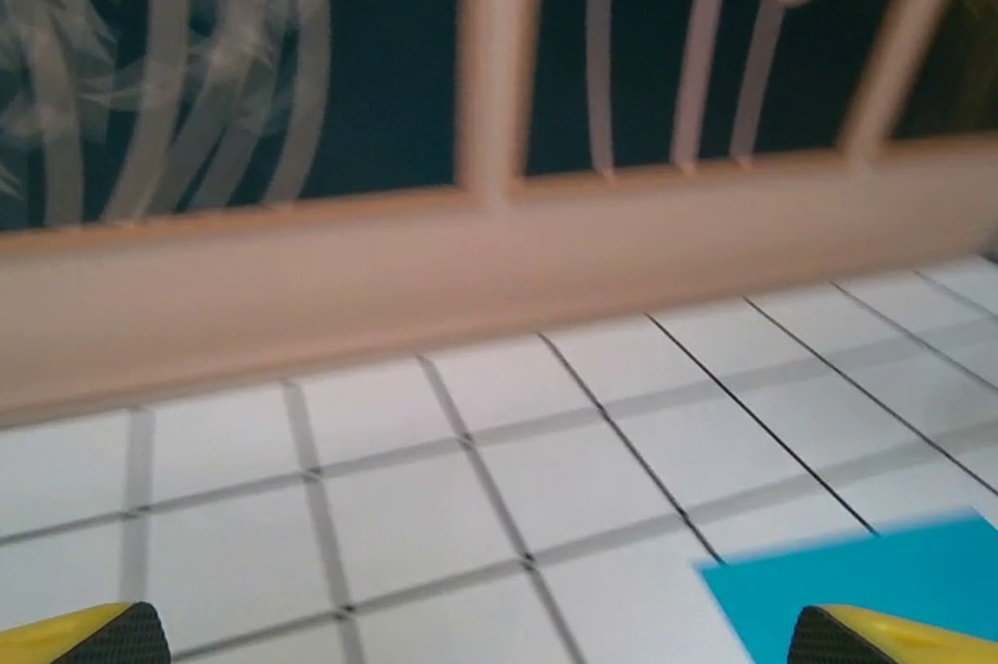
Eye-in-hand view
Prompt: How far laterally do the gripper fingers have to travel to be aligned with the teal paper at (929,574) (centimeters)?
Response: 24.9 cm to the right

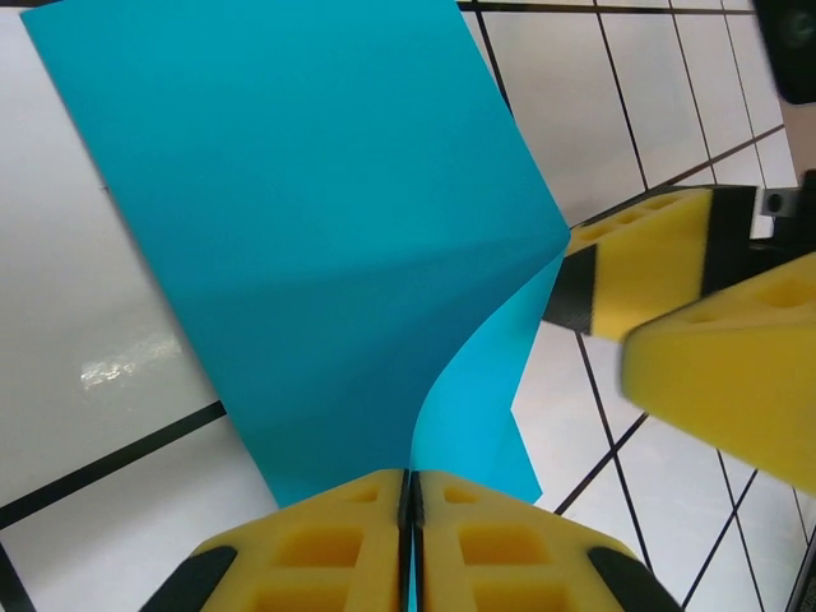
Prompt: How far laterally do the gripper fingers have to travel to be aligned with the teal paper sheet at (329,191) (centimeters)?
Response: 2.1 cm to the left

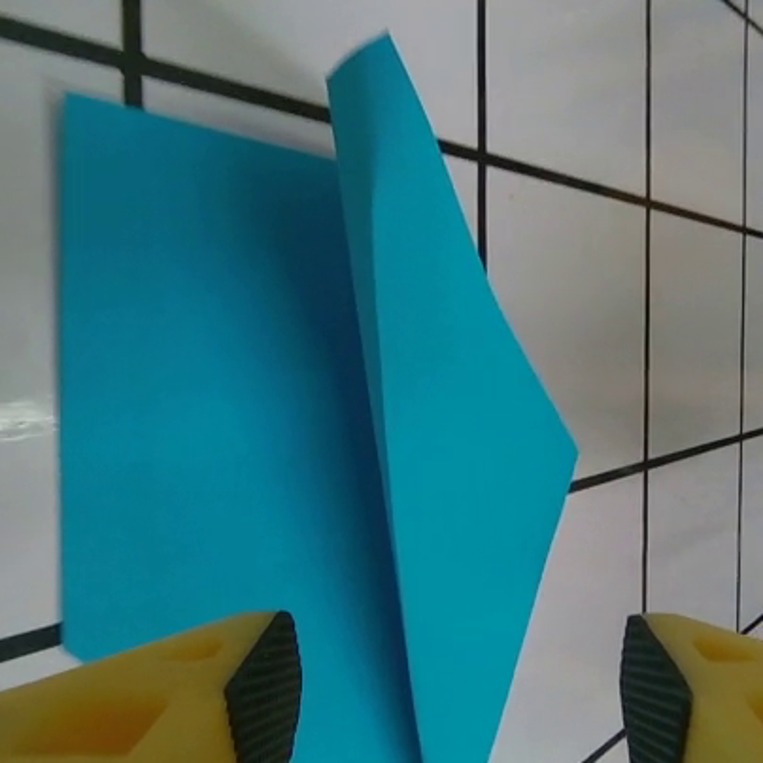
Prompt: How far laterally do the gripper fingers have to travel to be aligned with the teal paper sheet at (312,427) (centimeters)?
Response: 3.2 cm to the left

